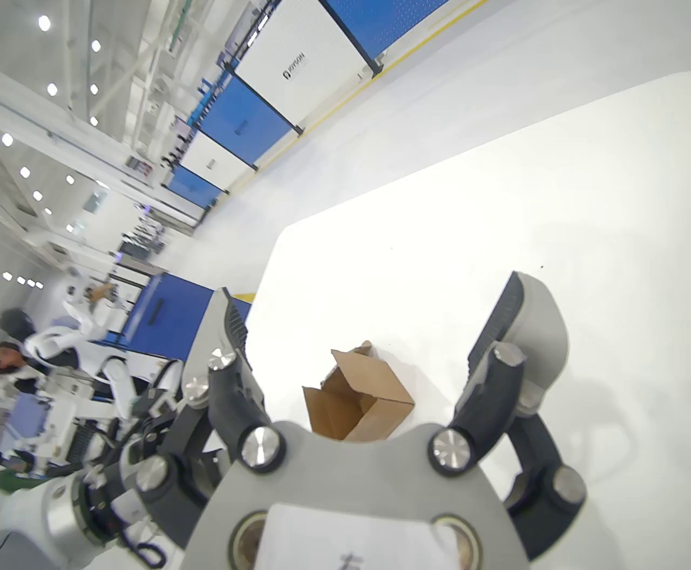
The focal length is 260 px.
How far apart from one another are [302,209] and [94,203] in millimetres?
5292

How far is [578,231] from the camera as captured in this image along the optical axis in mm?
303

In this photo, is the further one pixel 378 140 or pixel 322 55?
pixel 322 55

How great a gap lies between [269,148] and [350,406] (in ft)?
15.218

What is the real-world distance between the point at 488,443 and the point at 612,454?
0.878ft

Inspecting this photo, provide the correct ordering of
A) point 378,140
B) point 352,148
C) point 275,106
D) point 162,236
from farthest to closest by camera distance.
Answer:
point 162,236 → point 275,106 → point 352,148 → point 378,140

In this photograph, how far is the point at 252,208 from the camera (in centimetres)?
381.9

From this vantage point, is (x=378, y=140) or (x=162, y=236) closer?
(x=378, y=140)

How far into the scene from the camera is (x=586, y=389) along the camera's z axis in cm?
24.0

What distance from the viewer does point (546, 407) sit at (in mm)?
254

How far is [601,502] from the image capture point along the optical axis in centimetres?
19.8

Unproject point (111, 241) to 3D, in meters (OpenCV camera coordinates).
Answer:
(-5.060, -0.683, 5.112)

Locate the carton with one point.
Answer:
(356, 399)

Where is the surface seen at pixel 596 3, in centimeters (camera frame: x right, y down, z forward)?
(132.9, -148.7, 124.8)

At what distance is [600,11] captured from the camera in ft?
3.984

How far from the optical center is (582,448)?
223 millimetres

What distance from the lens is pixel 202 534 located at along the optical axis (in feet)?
0.146

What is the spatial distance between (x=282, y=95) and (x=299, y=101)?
0.239 metres
